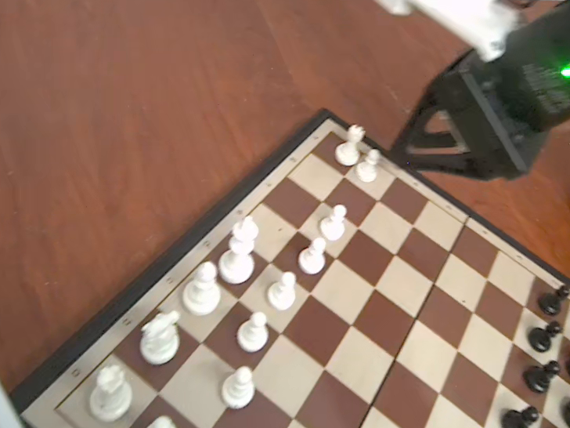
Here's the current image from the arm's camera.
Input: Give me the range from the camera to the board seen at (357, 397). Round it.
Output: 31 cm.
Input: Looking at this photo, what's the depth of the spot at (494, 122)? Round it.
Output: 27 cm.
Input: How far off is the spot at (36, 298) from whoever took this picture? Round it.
Output: 32 cm.
Input: Find the real distance, not the image one, between the spot at (494, 122) and the board seen at (357, 397). Round it.
Output: 16 cm.
Input: With the spot at (265, 302) as zero, what's the depth of the spot at (12, 136)? Round it.
Output: 5 cm.
